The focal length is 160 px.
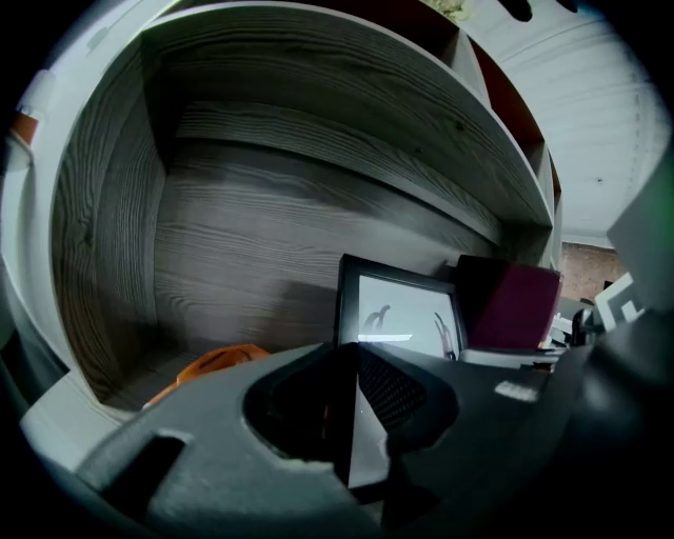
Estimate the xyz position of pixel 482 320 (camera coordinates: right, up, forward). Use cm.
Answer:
(20.1, -7.4, 17.5)

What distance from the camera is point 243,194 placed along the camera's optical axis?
0.152 metres

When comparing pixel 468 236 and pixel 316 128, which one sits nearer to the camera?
pixel 316 128

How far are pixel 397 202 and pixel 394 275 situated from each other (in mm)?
119

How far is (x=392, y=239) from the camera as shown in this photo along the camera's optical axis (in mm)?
209

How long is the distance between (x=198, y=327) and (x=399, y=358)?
235mm

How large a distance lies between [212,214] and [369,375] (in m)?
0.217

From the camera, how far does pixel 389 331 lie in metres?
0.123

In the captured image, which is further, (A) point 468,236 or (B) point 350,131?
(A) point 468,236

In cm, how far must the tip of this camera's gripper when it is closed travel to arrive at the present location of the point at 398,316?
4.7

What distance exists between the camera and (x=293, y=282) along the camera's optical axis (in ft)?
0.604

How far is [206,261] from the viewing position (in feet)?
0.501

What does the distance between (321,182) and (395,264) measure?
145 millimetres

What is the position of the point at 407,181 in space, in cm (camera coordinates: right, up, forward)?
(8.7, 11.5, 18.5)

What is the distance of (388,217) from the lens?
20.2 cm

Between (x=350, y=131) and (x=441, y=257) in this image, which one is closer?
(x=350, y=131)

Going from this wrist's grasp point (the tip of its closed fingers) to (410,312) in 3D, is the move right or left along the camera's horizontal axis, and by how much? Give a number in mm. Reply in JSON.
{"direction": "right", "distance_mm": 54}

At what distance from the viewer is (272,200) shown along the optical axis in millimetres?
162

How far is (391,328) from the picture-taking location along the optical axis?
124 millimetres

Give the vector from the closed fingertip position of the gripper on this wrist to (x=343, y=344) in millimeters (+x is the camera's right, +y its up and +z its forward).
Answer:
(-6, -3, -1)

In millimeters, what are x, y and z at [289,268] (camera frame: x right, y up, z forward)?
(-60, -1, 180)

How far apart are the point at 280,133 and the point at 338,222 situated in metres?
0.123

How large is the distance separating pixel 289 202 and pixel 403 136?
153mm

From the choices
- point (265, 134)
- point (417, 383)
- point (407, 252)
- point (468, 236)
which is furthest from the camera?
point (468, 236)

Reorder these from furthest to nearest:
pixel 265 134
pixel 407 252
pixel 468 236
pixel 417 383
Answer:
pixel 468 236 → pixel 407 252 → pixel 265 134 → pixel 417 383

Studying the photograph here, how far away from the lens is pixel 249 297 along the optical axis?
0.173 m

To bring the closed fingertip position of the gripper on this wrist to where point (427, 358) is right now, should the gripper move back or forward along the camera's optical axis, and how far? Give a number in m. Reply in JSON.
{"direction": "back", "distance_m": 0.040}
